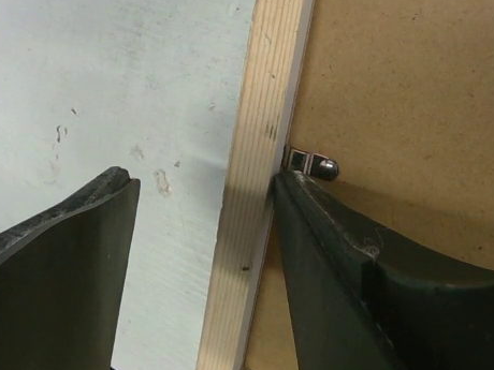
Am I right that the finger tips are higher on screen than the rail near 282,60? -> no
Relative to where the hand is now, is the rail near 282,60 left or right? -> right
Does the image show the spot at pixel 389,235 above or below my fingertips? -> below
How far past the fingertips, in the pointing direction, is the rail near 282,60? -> 1.9 centimetres
